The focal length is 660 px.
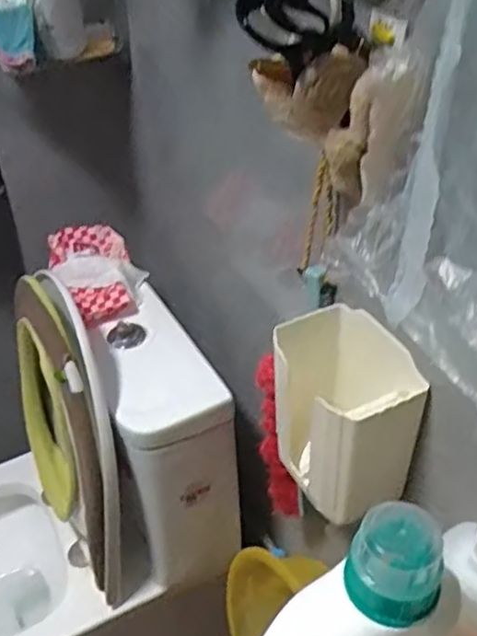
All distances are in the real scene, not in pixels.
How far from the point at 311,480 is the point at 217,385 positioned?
0.769 feet

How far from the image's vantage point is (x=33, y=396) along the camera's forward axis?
1.059m

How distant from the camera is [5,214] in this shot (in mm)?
1167

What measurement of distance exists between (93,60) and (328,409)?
69.7 centimetres

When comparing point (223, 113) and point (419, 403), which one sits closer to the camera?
point (419, 403)

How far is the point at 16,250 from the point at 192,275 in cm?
40.9

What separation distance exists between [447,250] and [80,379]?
24.92 inches

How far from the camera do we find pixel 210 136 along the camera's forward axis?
3.310ft

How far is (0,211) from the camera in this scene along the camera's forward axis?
115.2cm

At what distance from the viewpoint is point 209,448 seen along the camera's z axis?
2.803 feet

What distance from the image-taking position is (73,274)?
0.988 metres

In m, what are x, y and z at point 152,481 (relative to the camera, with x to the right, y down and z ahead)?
(-0.114, 0.217, 0.863)

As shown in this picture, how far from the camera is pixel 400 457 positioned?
1.981ft

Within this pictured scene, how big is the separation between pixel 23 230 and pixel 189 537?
2.064ft

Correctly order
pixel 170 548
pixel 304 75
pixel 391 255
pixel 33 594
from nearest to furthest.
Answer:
pixel 391 255, pixel 304 75, pixel 170 548, pixel 33 594

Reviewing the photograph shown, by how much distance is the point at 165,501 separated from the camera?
2.932 feet

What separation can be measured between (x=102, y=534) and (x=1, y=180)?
0.616 meters

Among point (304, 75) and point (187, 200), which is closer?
point (304, 75)

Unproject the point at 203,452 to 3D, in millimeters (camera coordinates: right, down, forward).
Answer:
(-45, 175, 854)

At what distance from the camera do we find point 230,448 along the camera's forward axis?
86.8cm

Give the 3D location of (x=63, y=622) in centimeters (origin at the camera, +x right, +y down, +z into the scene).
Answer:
(-26.4, 46.1, 98.0)

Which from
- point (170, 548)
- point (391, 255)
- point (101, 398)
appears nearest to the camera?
point (391, 255)
